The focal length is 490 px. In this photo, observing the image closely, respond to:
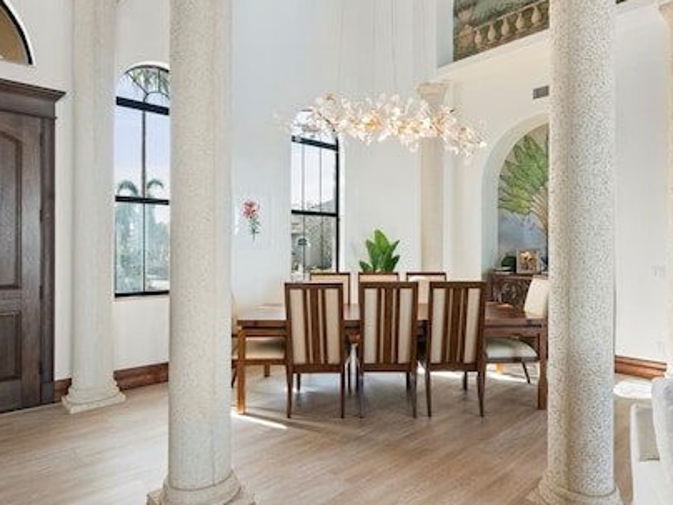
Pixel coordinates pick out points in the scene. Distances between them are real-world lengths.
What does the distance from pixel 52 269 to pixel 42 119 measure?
128 cm

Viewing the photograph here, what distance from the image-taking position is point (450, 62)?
262 inches

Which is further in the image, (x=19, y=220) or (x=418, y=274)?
(x=418, y=274)

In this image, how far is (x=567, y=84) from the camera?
7.57 ft

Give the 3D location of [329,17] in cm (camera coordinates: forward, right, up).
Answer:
(665, -8, 318)

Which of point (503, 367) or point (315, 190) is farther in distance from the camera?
point (315, 190)

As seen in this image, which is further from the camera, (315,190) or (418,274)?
(315,190)

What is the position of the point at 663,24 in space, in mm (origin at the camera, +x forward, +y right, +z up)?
(4753, 3348, 2329)

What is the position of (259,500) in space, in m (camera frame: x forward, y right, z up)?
(2.57, -0.40, -1.30)

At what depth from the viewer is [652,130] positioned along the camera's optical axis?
484 centimetres

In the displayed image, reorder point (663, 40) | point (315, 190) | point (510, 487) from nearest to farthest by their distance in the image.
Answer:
point (510, 487), point (663, 40), point (315, 190)

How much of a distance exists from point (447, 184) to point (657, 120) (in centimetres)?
267

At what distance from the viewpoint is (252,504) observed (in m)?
2.51

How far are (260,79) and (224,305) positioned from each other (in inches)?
164

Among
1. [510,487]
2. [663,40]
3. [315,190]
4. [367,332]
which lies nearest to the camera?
[510,487]

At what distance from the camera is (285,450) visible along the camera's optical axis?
3.20m

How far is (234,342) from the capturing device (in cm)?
453

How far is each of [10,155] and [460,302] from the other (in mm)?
3819

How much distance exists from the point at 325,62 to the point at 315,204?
1898mm

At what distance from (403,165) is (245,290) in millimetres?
2893

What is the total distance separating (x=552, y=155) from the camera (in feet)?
7.80

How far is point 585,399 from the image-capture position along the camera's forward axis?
88.4 inches

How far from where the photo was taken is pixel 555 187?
236 centimetres
